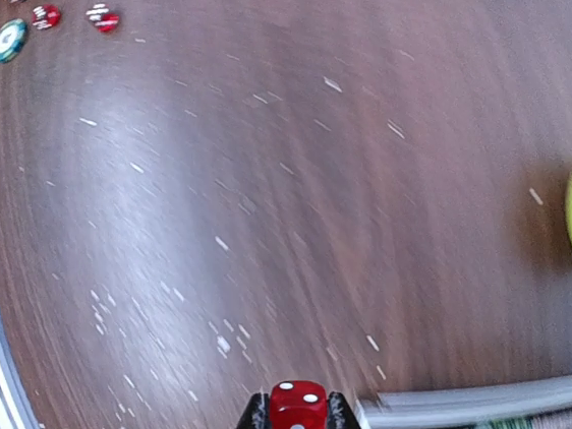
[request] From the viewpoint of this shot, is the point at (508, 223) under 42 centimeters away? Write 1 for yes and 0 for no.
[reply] 1
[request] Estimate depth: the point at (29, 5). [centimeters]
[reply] 21
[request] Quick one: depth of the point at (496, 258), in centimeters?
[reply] 20
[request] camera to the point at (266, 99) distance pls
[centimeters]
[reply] 20
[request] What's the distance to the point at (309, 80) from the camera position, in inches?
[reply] 8
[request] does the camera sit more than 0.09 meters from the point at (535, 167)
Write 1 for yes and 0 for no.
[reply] 1
